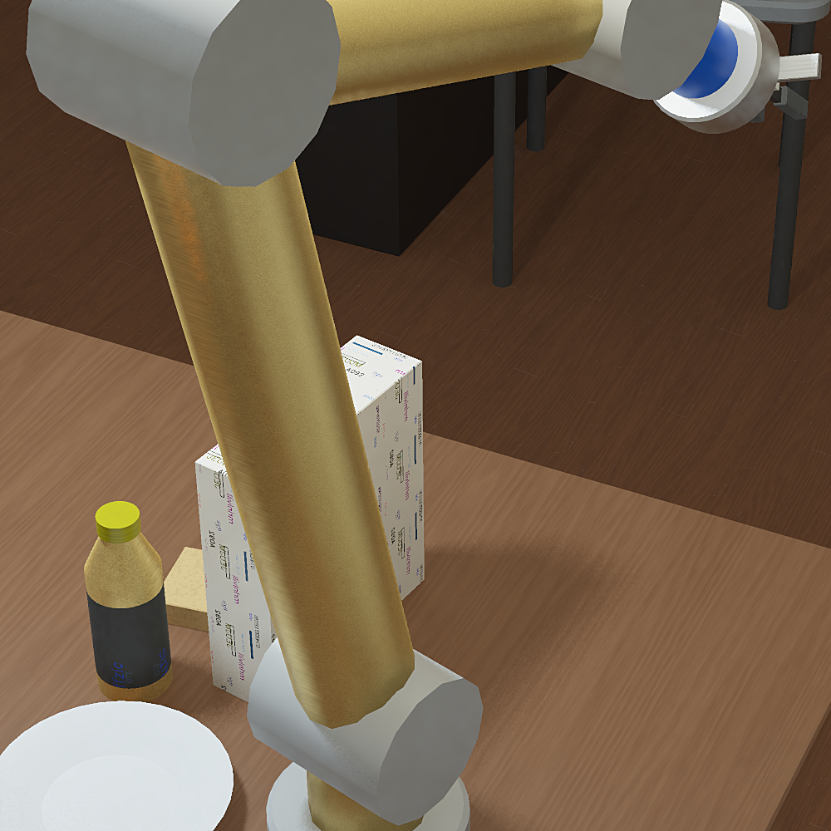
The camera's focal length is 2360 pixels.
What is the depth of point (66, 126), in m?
3.650
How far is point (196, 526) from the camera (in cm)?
183.5
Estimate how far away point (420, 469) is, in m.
1.714
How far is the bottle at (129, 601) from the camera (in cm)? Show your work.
Actual size: about 5.3 cm
Opposite edges: (88, 606), (164, 597)
Size in the image = sqrt((164 - 88)^2 + (606 - 597)^2) = 77 px
Distance = focal length * actual size / size in the image = 2360 * 5.3 / 77 = 162.4 cm
